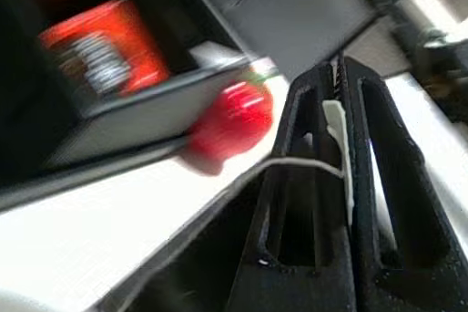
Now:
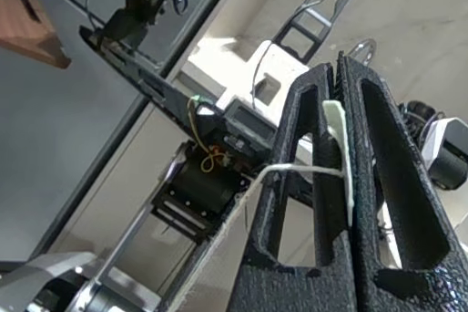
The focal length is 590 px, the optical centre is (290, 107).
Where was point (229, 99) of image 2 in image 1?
[460, 39]
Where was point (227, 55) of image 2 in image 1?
[438, 3]
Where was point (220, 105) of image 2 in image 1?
[450, 41]
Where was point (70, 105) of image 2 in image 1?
[300, 16]
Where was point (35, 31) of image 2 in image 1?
out of view
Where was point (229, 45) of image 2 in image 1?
out of view
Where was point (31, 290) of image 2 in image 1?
hidden
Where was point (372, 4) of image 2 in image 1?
out of view
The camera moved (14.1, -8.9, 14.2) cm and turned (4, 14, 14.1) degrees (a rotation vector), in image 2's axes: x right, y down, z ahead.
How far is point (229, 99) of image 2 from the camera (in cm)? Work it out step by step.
In image 1: (460, 39)
Lens distortion: small
Corrected for the turn = (460, 39) rotated by (-4, -14, -14.1) degrees = (296, 62)
Shift in x = 296 - 229 = 67 px
Pixels from centre = 296 - 290 = 6 px
Depth = (focal length · move right - pixels from centre · move ahead) / shift = (590 · 14.1 - 6 · 14.2) / 67 = (8319 - 85.2) / 67 = 8233.8 / 67 = 122.9 cm
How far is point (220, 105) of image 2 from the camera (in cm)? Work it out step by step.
In image 1: (450, 41)
Lens distortion: small
Corrected for the turn = (450, 41) rotated by (-4, -14, -14.1) degrees = (288, 65)
Shift in x = 288 - 220 = 68 px
Pixels from centre = 288 - 290 = -2 px
Depth = (focal length · move right - pixels from centre · move ahead) / shift = (590 · 14.1 - (-2) · 14.2) / 68 = (8319 - (-28.4)) / 68 = 8347.4 / 68 = 122.8 cm
